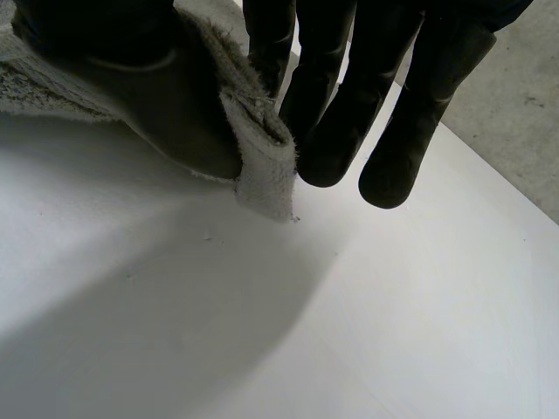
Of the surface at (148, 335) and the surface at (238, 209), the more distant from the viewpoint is the surface at (238, 209).
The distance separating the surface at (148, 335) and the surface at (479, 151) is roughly 0.618 m.
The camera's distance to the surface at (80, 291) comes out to 0.125 m.
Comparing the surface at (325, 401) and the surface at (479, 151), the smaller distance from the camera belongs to the surface at (325, 401).
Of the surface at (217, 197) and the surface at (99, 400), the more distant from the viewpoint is the surface at (217, 197).
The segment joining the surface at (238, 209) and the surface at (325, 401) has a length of 0.103 m.
